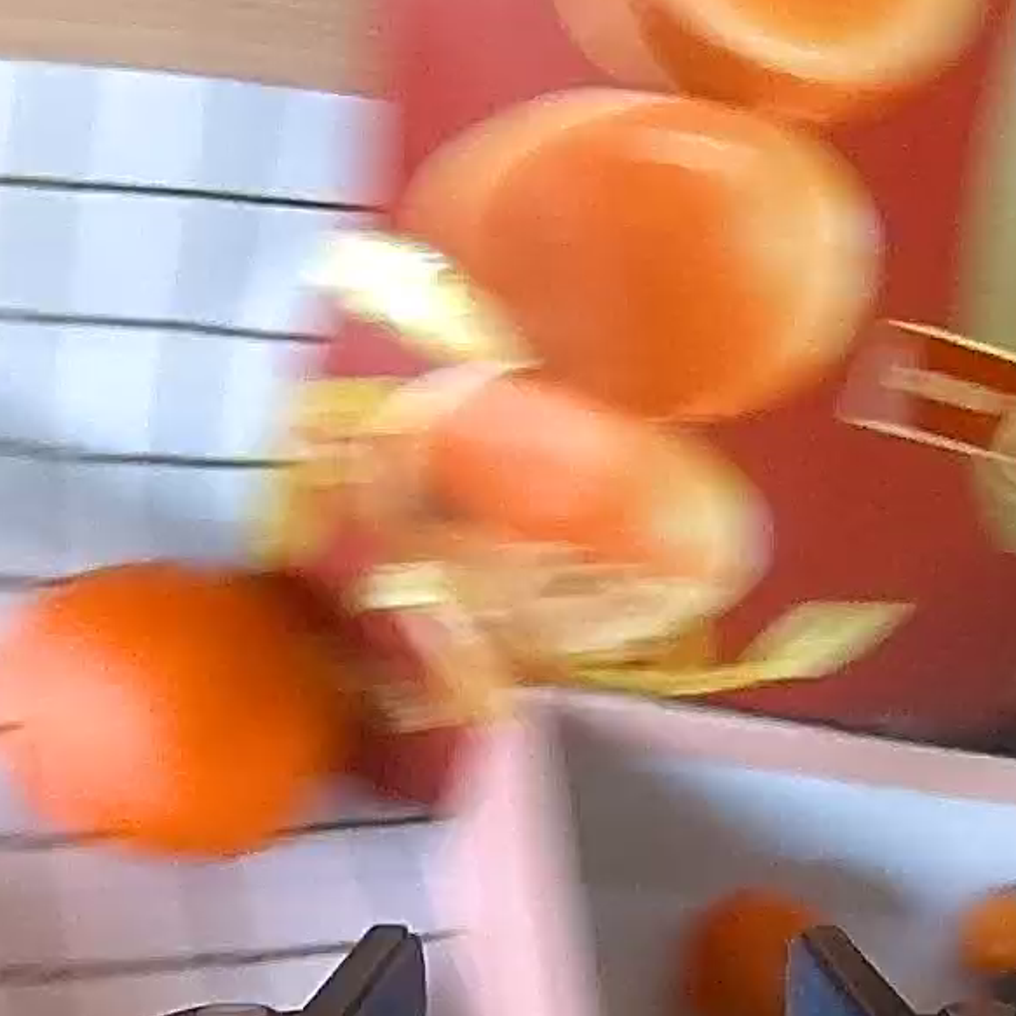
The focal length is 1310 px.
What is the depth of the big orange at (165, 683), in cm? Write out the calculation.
Actual span ~ 6.4 cm
Opposite edges: (142, 846), (182, 565)
Span in the image = sqrt((182 - 142)**2 + (846 - 565)**2) = 284 px
Distance = focal length * actual span / span in the image = 1310 * 6.4 / 284 = 29.5 cm
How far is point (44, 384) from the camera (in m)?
0.31
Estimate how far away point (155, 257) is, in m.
0.30
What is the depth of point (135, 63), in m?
0.27
